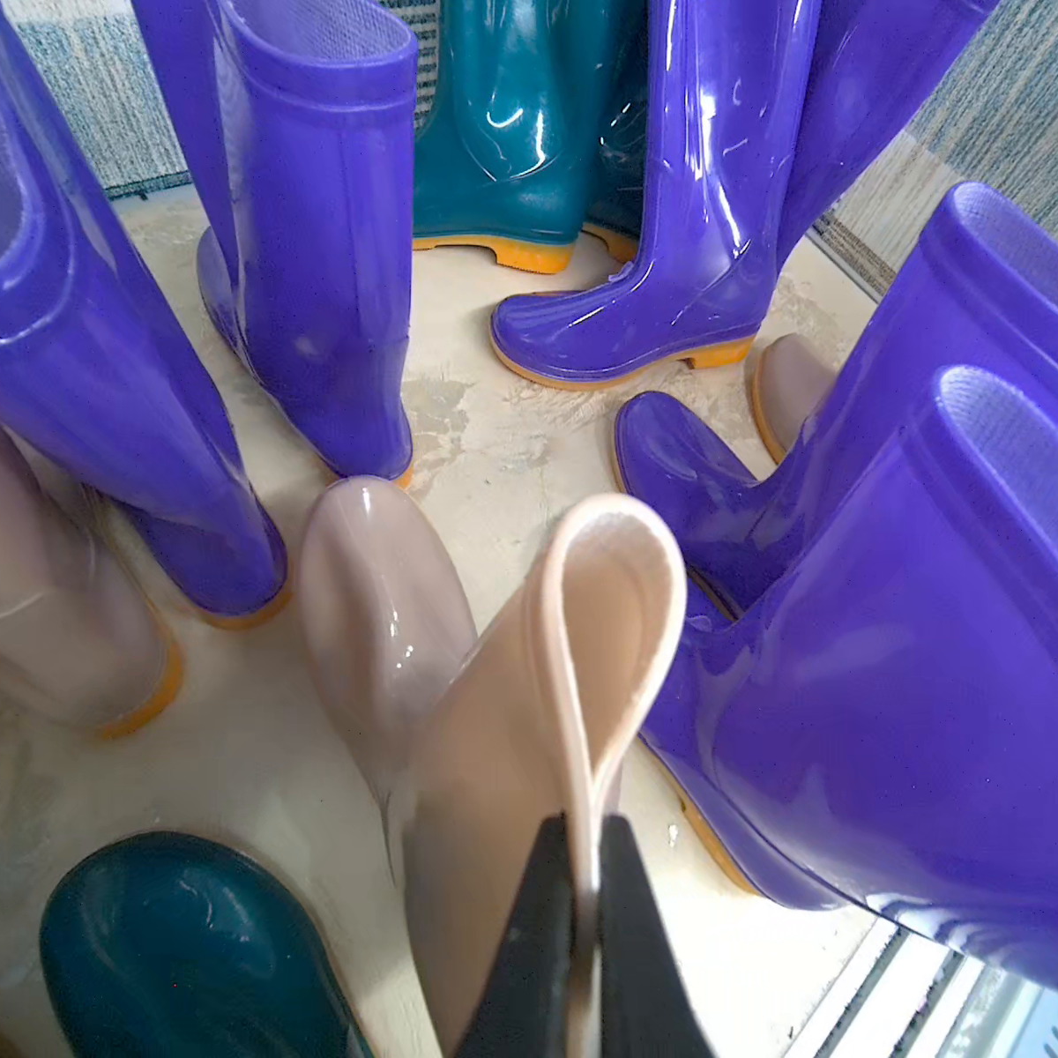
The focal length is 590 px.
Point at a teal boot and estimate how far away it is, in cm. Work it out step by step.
Position in the image: (507, 145)
Edge pixels: (432, 105), (597, 138)
Size in the image = √((597 − 432)² + (138 − 105)²) = 168 px
True size ≈ 12.9 cm
Depth = focal length × true size ÷ size in the image = 590 × 12.9 ÷ 168 = 45.3 cm
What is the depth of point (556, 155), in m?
0.478
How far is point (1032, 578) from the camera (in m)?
0.146
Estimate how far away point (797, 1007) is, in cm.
32.4
